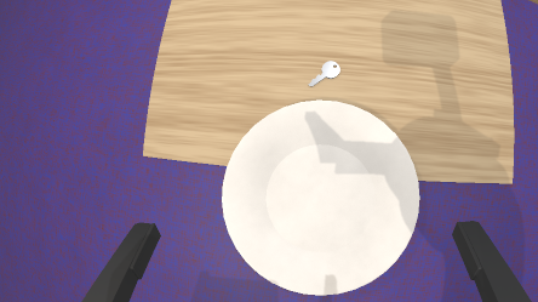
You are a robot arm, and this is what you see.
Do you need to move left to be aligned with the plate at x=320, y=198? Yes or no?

No.

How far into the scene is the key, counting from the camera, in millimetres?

314mm.

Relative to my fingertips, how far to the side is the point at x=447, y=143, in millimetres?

153mm right.

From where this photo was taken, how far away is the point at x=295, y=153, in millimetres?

306mm.

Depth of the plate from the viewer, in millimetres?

300mm.

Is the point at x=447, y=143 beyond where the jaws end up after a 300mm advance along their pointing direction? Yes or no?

No.

